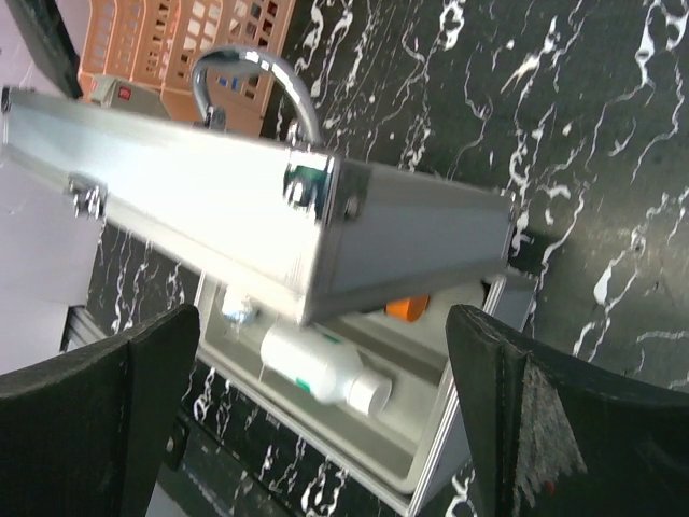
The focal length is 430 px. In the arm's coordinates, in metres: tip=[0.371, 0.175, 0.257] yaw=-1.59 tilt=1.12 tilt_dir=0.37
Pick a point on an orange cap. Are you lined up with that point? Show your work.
Orange cap: at (403, 311)
Going straight down, the gripper lands at: (509, 309)
Gap right in the image ~ -0.039 m
Gap up in the image ~ -0.002 m
Image right, in the arm's axes = (cos(yaw), sin(yaw)) = (cos(-1.59), sin(-1.59)) = (-0.019, -1.000)
Image up, in the arm's axes = (-sin(yaw), cos(yaw)) = (1.000, -0.019)
Move = gap right * image right + gap up * image up = -0.039 * (-0.019, -1.000) + (-0.002) * (1.000, -0.019) = (-0.001, 0.039) m
New position = tip + move = (0.371, 0.175) + (-0.001, 0.039) = (0.370, 0.214) m
Distance to move = sqrt((-0.001)**2 + 0.039**2) = 0.039 m
Lined up (within 0.02 m)? 0.039 >= 0.02, so no
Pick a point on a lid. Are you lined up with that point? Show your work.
Lid: at (369, 392)
Going straight down, the gripper lands at: (509, 309)
Gap right in the image ~ -0.064 m
Gap up in the image ~ -0.056 m
Image right, in the arm's axes = (cos(yaw), sin(yaw)) = (cos(-1.59), sin(-1.59)) = (-0.019, -1.000)
Image up, in the arm's axes = (-sin(yaw), cos(yaw)) = (1.000, -0.019)
Move = gap right * image right + gap up * image up = -0.064 * (-0.019, -1.000) + (-0.056) * (1.000, -0.019) = (-0.055, 0.065) m
New position = tip + move = (0.371, 0.175) + (-0.055, 0.065) = (0.316, 0.240) m
Distance to move = sqrt((-0.055)**2 + 0.065**2) = 0.085 m
Lined up (within 0.02 m)? 0.085 >= 0.02, so no
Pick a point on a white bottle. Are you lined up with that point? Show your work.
White bottle: at (321, 363)
Going straight down, the gripper lands at: (509, 309)
Gap right in the image ~ -0.098 m
Gap up in the image ~ -0.039 m
Image right, in the arm's axes = (cos(yaw), sin(yaw)) = (cos(-1.59), sin(-1.59)) = (-0.019, -1.000)
Image up, in the arm's axes = (-sin(yaw), cos(yaw)) = (1.000, -0.019)
Move = gap right * image right + gap up * image up = -0.098 * (-0.019, -1.000) + (-0.039) * (1.000, -0.019) = (-0.037, 0.099) m
New position = tip + move = (0.371, 0.175) + (-0.037, 0.099) = (0.334, 0.274) m
Distance to move = sqrt((-0.037)**2 + 0.099**2) = 0.106 m
Lined up (within 0.02 m)? 0.106 >= 0.02, so no
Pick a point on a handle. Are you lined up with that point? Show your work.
Handle: at (242, 61)
Going straight down, the gripper lands at: (509, 309)
Gap right in the image ~ -0.052 m
Gap up in the image ~ 0.114 m
Image right, in the arm's axes = (cos(yaw), sin(yaw)) = (cos(-1.59), sin(-1.59)) = (-0.019, -1.000)
Image up, in the arm's axes = (-sin(yaw), cos(yaw)) = (1.000, -0.019)
Move = gap right * image right + gap up * image up = -0.052 * (-0.019, -1.000) + 0.114 * (1.000, -0.019) = (0.115, 0.050) m
New position = tip + move = (0.371, 0.175) + (0.115, 0.050) = (0.486, 0.225) m
Distance to move = sqrt(0.115**2 + 0.050**2) = 0.125 m
Lined up (within 0.02 m)? 0.125 >= 0.02, so no
